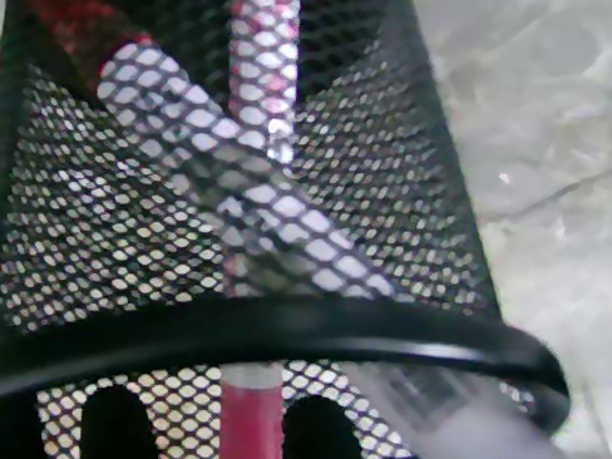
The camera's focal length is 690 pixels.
Operator: What's the front-to-back distance from the spot at pixel 576,117 to the spot at pixel 495,212, relative to the camera (centimetres)? Round it. Return JSON.
Robot: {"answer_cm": 4}
Operator: What's the front-to-back distance from the spot at pixel 586,141 to the spot at pixel 588,281, relative to the camera (centimetres)? Round it. Return JSON.
Robot: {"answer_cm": 9}
Operator: What's the front-to-back distance from the spot at pixel 567,174 to the spot at pixel 526,270, relative to the camera (centimetres)? Round it. Return JSON.
Robot: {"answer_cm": 6}
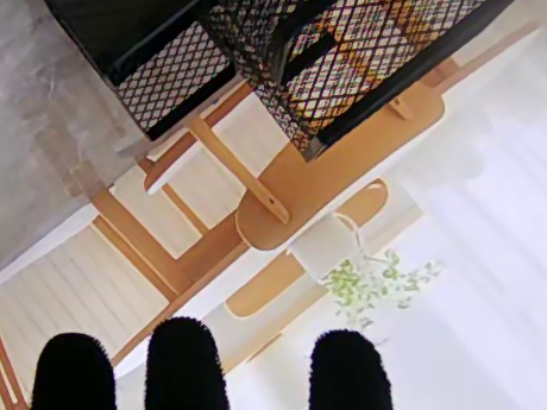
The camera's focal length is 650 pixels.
Operator: What's the front-to-back distance from the spot at pixel 104,31 to the spot at pixel 307,348, relative to the camera (centimetres)? Round it. Return JSON.
Robot: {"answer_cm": 24}
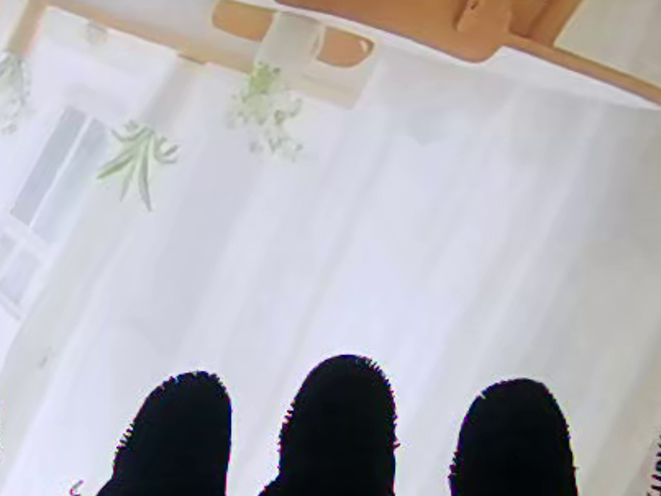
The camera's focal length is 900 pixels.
Operator: What's the front-to-back distance from the spot at pixel 586,304 to the spot at pixel 248,237, relative to the camera (centimetres)? Round it. Return JSON.
Robot: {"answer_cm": 10}
